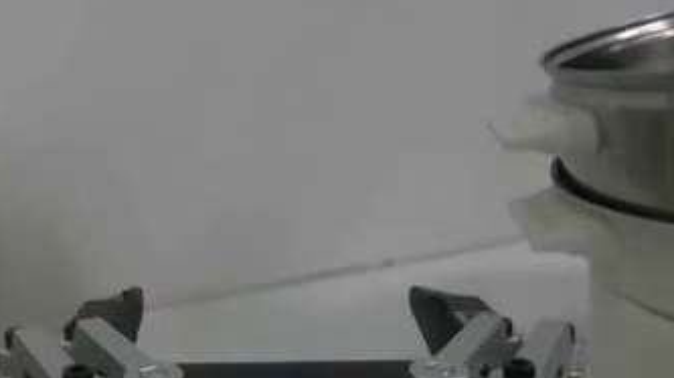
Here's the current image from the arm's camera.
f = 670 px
For the handle at (549,128), the width is 58 mm.
